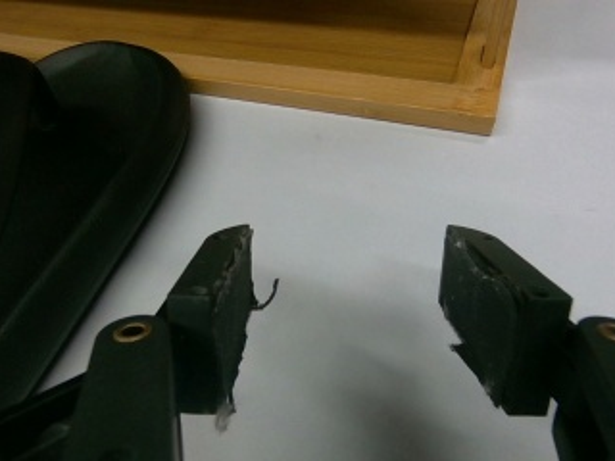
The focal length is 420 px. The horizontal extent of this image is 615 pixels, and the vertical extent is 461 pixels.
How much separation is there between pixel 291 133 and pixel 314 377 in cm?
11.0

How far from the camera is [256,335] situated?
136mm

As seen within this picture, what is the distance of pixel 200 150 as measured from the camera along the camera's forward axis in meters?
0.192

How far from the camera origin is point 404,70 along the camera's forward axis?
20.0 centimetres

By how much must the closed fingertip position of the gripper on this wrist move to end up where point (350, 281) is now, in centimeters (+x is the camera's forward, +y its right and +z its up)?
(3.0, 0.5, -1.1)

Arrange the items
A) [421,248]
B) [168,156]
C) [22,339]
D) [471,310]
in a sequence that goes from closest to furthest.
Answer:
[471,310], [22,339], [421,248], [168,156]

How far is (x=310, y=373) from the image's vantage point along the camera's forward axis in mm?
126

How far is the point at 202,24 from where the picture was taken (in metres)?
0.252

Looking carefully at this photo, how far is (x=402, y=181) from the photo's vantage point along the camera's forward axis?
0.166 m

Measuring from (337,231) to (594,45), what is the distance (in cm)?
16.4

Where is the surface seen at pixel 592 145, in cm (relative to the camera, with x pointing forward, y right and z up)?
(16.4, 11.4, 3.4)

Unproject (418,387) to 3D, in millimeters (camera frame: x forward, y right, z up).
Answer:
(120, 32, -45)

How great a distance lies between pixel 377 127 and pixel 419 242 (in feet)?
0.208

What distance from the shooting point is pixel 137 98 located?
7.34 inches

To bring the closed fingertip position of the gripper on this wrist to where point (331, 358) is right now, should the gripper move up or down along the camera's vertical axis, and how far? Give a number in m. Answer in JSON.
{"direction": "down", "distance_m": 0.033}

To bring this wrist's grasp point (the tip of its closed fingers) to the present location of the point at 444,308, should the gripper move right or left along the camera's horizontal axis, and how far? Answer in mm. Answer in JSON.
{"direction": "right", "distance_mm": 23}

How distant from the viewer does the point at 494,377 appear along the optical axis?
0.075 metres

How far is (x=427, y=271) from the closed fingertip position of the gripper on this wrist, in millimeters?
43

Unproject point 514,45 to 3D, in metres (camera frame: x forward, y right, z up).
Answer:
(0.209, 0.105, 0.094)

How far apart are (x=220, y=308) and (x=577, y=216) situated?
134 mm

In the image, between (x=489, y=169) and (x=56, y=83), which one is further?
(x=56, y=83)

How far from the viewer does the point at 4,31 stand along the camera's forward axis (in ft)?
0.920

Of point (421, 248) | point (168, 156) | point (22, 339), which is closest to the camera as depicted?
point (22, 339)

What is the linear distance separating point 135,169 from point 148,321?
0.104 meters

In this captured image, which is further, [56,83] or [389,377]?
[56,83]

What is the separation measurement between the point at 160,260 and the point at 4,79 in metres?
0.081

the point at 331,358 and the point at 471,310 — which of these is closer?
the point at 471,310
